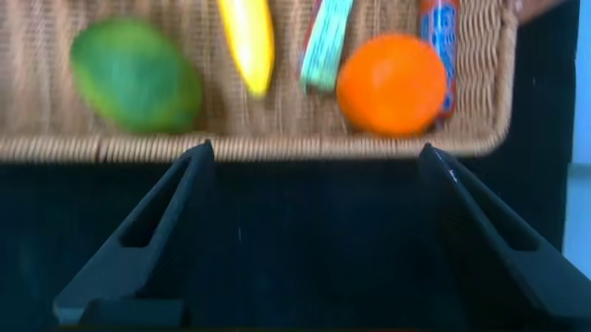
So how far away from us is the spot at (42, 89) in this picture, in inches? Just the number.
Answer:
8.4
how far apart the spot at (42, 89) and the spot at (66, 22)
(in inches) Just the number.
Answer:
2.0
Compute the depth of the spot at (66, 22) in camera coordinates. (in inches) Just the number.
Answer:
8.2
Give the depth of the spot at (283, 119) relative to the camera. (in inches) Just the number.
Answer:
9.7
